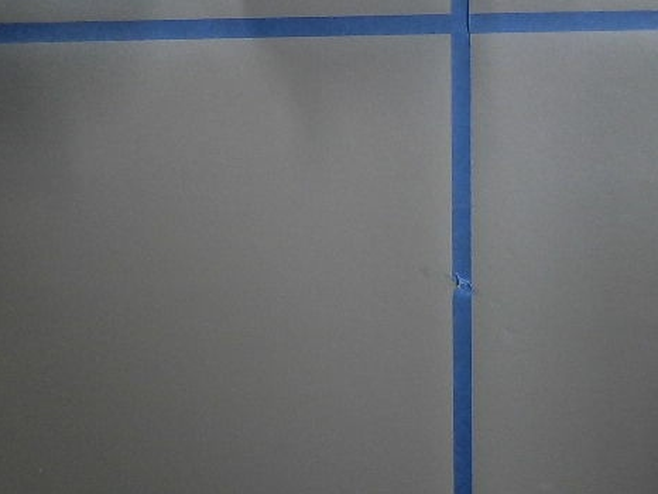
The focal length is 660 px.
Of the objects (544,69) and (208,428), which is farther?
(208,428)

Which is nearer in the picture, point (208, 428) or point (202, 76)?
point (202, 76)

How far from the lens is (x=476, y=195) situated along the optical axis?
33.7 cm

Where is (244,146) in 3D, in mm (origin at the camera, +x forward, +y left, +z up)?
(334, 43, 52)

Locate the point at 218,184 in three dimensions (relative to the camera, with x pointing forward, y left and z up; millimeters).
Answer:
(337, 57, 32)

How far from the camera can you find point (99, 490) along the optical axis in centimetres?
35.7

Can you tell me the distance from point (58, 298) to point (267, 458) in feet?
0.452

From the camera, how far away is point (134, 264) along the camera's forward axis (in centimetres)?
34.2

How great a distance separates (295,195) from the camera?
0.337 meters

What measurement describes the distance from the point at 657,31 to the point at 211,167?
237 millimetres

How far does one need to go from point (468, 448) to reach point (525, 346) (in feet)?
0.205

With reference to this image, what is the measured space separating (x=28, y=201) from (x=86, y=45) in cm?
8.5

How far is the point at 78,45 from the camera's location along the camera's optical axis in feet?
1.076

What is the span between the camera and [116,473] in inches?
13.99

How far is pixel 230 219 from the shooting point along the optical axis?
339 mm

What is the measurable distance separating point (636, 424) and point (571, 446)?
3.6cm

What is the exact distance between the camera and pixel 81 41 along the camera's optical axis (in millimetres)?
328

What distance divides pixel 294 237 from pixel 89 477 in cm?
16.9

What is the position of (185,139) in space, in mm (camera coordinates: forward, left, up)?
(334, 73, 55)

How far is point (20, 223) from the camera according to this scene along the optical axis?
33.9 centimetres
